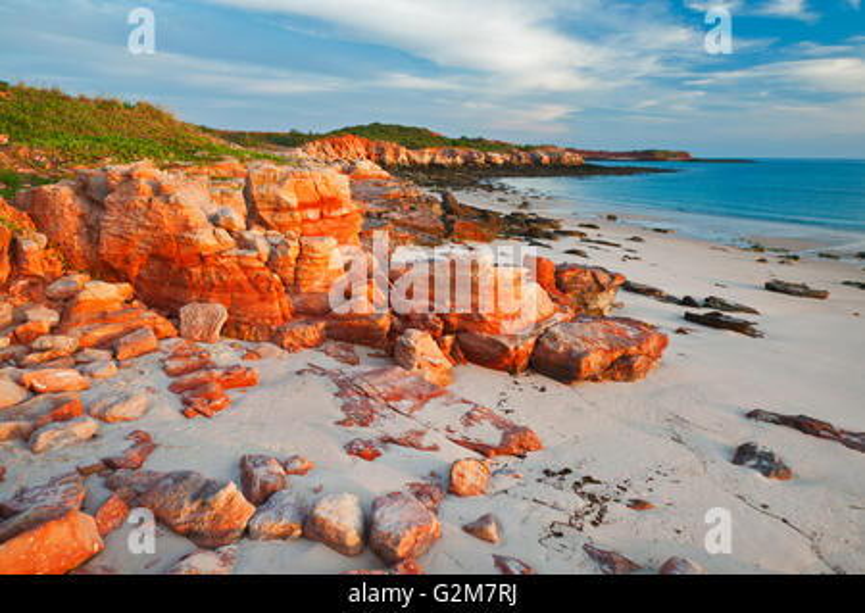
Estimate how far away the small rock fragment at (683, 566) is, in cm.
339.5
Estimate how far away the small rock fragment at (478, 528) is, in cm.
374.2
